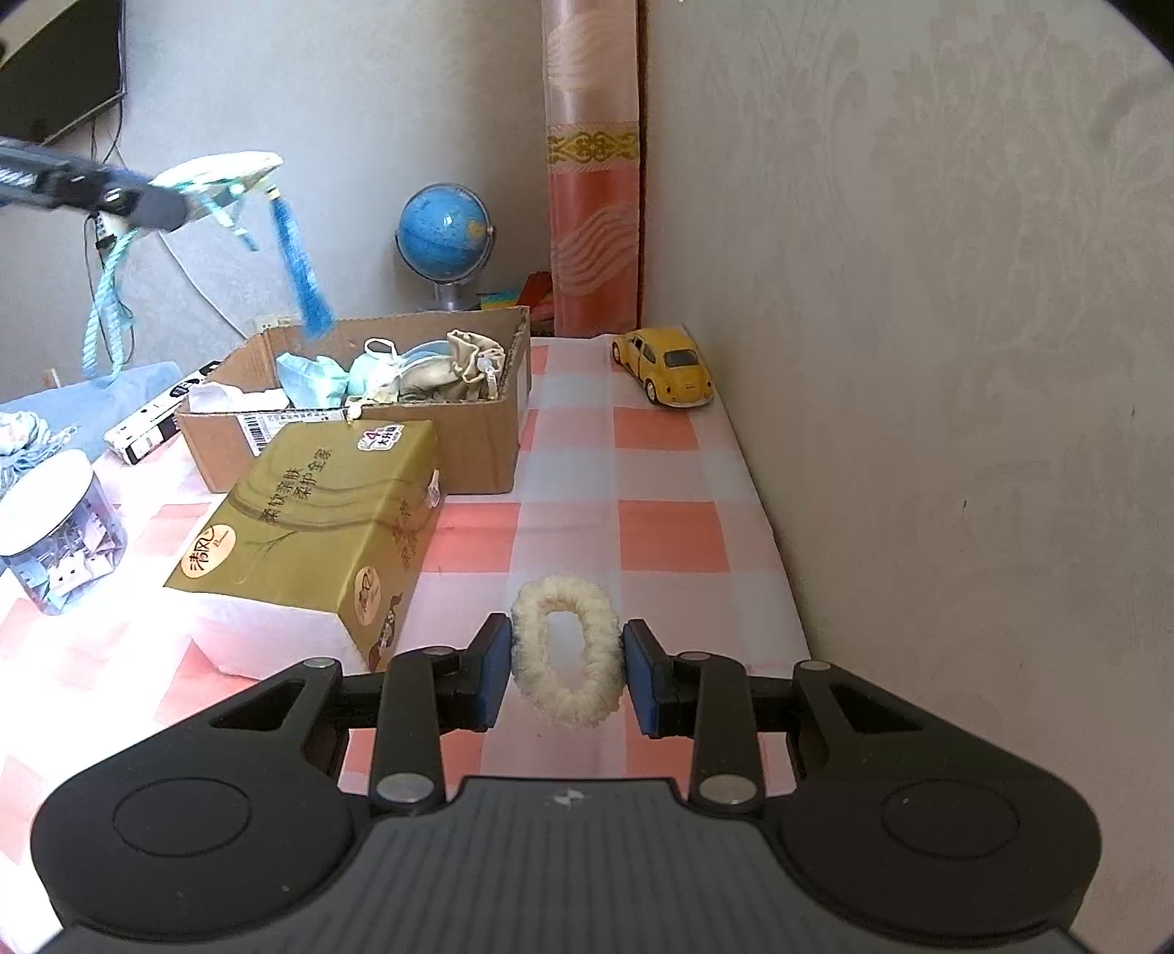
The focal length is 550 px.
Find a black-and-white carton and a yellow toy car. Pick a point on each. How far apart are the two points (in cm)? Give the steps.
Black-and-white carton: at (147, 430), depth ≈ 38.1 cm
Yellow toy car: at (668, 364), depth ≈ 38.6 cm
Gap in the image plane ≈ 45.3 cm
Depth gap = 38.6 - 38.1 = 0.5 cm
Straight-line distance = √(gap in the image plane² + depth gap²) = √(45.3² + 0.5²) = 45.3 cm
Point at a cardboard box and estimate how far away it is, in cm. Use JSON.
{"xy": [367, 419], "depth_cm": 28.2}
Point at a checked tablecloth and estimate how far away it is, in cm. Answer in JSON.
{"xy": [661, 522], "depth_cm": 29.6}
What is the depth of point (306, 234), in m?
1.13
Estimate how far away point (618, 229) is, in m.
0.79
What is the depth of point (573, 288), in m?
0.84
